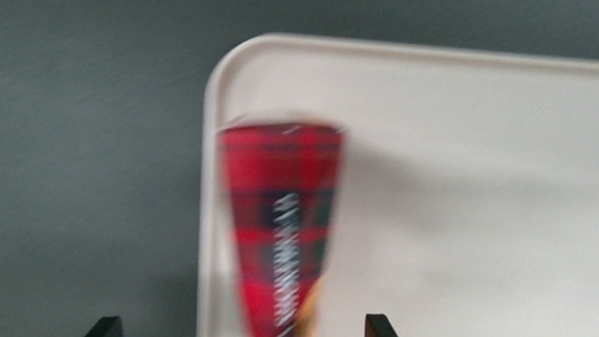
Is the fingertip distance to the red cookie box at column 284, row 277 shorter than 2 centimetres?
No.
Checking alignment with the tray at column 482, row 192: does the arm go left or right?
Right.
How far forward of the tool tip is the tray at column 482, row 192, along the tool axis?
Around 8.7 centimetres.
